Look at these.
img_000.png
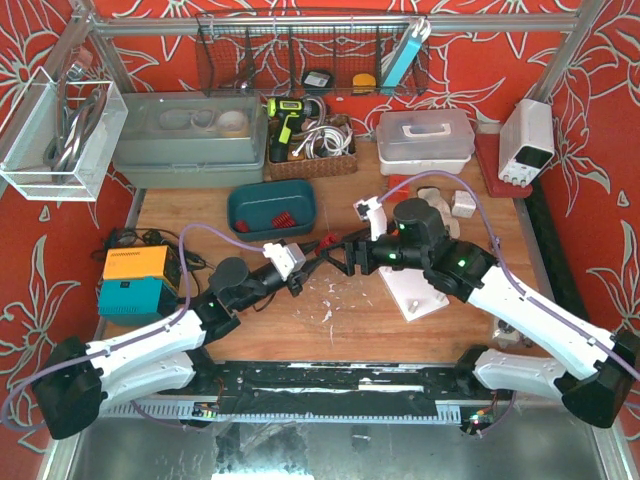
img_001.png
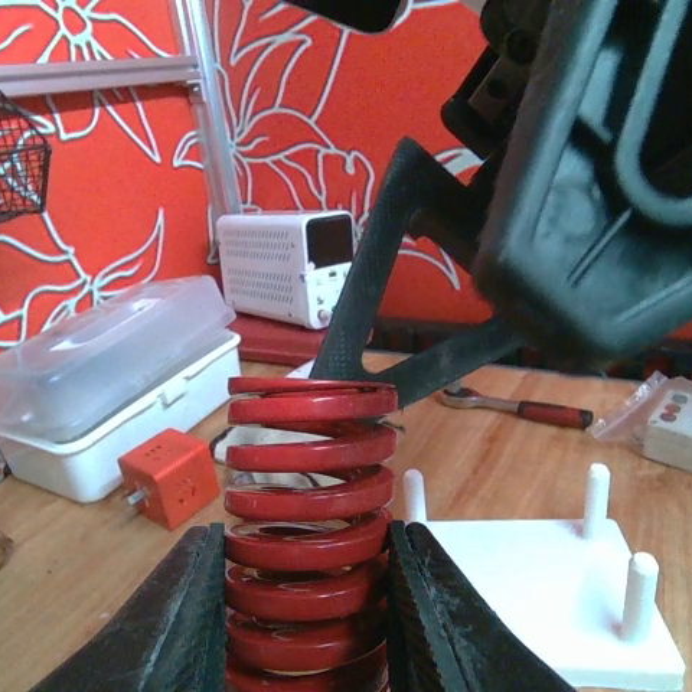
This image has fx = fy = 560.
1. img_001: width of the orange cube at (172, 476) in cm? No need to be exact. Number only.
7
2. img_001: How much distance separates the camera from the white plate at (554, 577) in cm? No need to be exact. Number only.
36
